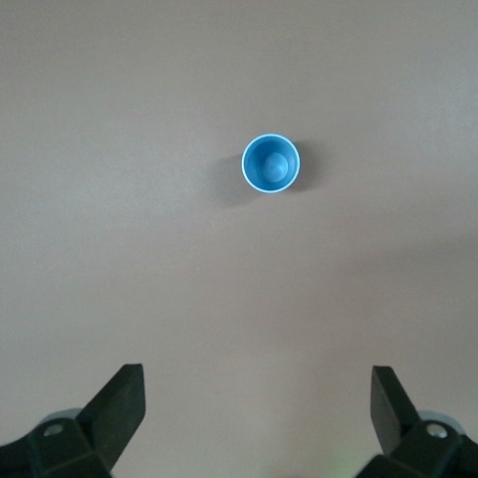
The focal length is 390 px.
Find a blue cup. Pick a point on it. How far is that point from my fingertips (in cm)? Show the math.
Where the fingertips would meet: pixel (257, 389), depth ≈ 16.4 cm
Blue cup: pixel (271, 161), depth ≈ 59.4 cm
Forward = object depth - fingertip depth = 59.4 - 16.4 = 43.0 cm
Right of the fingertips ≈ -0.6 cm
Down from the fingertips ≈ -18.7 cm
Total distance = √(forward² + right² + down²) = √(43.0² + (-0.6)² + (-18.7)²) = 46.9 cm
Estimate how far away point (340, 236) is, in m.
0.635
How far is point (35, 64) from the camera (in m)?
0.594
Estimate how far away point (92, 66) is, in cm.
59.5
